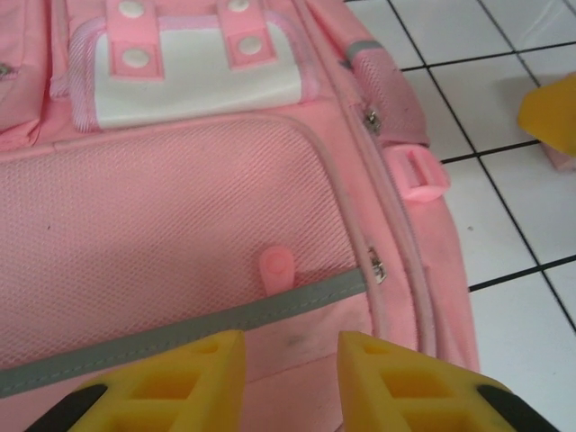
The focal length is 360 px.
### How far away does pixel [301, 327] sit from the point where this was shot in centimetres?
It's 13.8 centimetres away.

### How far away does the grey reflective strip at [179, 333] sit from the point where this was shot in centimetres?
It's 13.7 centimetres away.

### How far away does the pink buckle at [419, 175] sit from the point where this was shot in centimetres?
It's 18.7 centimetres away.

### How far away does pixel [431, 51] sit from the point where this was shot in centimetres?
It's 33.8 centimetres away.

